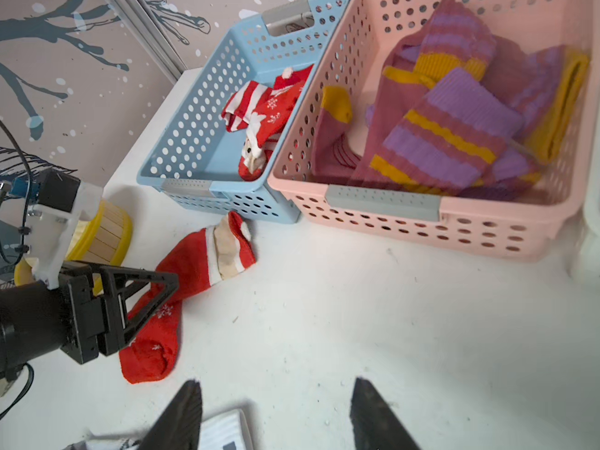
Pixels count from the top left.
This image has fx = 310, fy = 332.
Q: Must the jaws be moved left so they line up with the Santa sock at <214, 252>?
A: yes
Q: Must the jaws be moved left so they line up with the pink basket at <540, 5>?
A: no
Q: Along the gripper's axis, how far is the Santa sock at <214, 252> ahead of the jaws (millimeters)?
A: 249 millimeters
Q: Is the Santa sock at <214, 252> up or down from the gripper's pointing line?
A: down
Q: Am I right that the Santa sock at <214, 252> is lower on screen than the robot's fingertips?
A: no
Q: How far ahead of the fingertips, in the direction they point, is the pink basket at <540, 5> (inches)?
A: 12.4 inches
